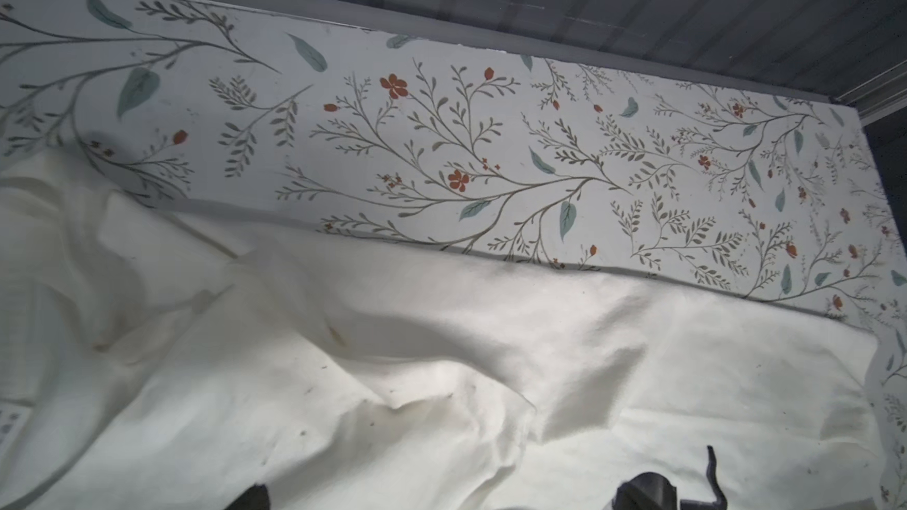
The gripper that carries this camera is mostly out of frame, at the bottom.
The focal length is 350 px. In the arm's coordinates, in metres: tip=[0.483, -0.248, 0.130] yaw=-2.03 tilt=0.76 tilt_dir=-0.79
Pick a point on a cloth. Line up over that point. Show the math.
Cloth: at (437, 397)
Spot straight below the gripper: (378, 451)
Gap right in the picture ≈ 0.030 m
Gap up in the picture ≈ 0.027 m
Picture right, in the arm's axes = (cos(yaw), sin(yaw)) = (cos(-2.03), sin(-2.03)) = (-0.443, -0.896)
Picture up, in the arm's axes = (-sin(yaw), cos(yaw)) = (0.896, -0.443)
Move = gap right × picture right + gap up × picture up = 0.030 × (-0.443, -0.896) + 0.027 × (0.896, -0.443) = (0.011, -0.039) m
New position = tip + move = (0.483, -0.248) + (0.011, -0.039) = (0.494, -0.287) m
Length of the move = √(0.011² + (-0.039)²) = 0.041 m
Lined up to begin with (within 0.02 m)? 0.041 ≥ 0.02, so no
